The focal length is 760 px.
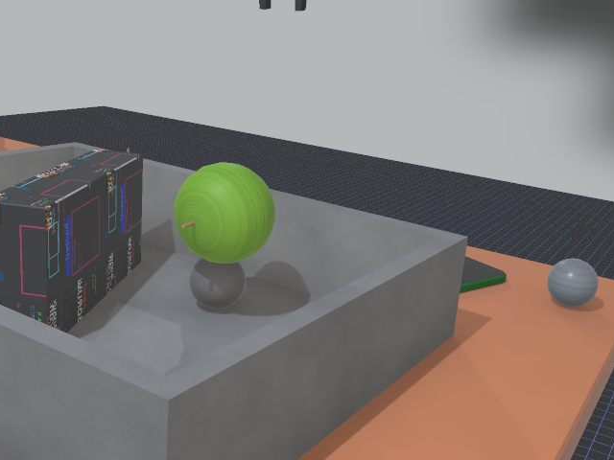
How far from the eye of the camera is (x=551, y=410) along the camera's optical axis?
45.6 cm

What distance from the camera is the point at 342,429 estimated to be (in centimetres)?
41.6

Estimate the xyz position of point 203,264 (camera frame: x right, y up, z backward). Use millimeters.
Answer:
(-73, -24, -538)

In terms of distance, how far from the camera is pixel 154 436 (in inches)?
11.53

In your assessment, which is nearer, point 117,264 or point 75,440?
point 75,440

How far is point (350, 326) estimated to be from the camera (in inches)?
15.84

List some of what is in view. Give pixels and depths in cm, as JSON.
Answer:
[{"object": "box", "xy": [63, 237], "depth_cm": 47.2}, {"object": "ball", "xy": [217, 283], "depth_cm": 53.1}]

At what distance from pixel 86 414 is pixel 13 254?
0.566 feet

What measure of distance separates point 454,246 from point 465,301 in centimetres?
12.3

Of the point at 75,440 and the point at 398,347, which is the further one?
the point at 398,347

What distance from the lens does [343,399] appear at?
41.6cm

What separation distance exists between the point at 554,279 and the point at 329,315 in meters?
0.30

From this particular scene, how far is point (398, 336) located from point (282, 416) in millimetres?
123

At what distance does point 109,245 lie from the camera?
0.56 meters

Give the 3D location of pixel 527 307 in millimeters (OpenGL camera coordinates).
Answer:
(179, -63, -618)

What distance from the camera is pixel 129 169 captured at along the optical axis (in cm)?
57.8

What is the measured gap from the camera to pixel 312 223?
58.3cm

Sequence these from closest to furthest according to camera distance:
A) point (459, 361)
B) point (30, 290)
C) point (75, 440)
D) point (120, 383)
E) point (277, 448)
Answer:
point (120, 383) → point (75, 440) → point (277, 448) → point (30, 290) → point (459, 361)
